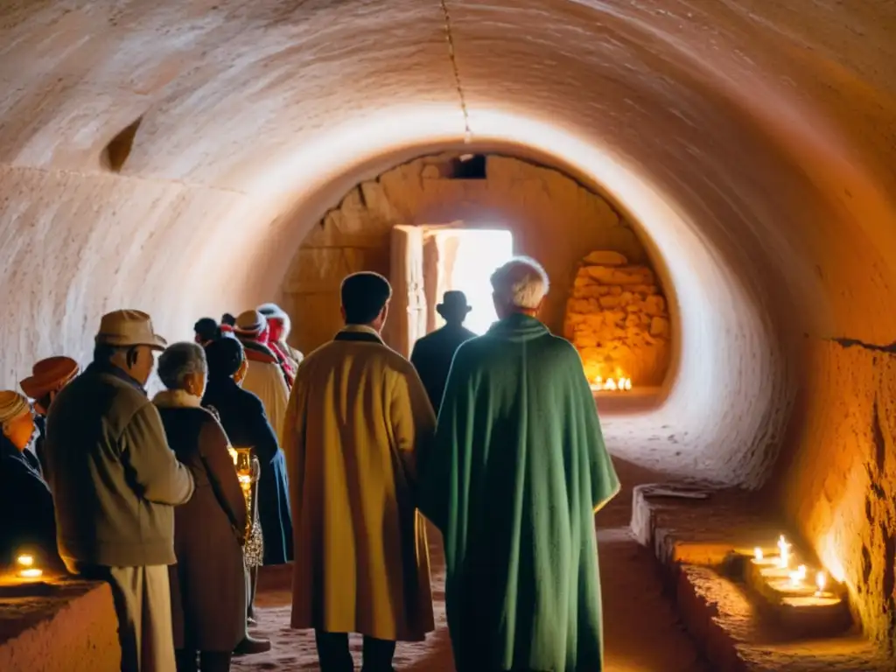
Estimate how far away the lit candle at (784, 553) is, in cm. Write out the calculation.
Edges: (782, 534), (786, 567)
True span ≈ 15.3 cm
Span in pixels = √((786 - 782)² + (567 - 534)²) = 33 px
Focal length ≈ 1190 px
Depth = focal length × true span / span in pixels = 1190 × 15.3 / 33 = 551.7 cm
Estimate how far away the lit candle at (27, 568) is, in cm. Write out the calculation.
Edges: (29, 553), (29, 580)
True span ≈ 8.5 cm
Span in pixels = 580 - 553 = 27 px
Depth = focal length × true span / span in pixels = 1190 × 8.5 / 27 = 374.6 cm
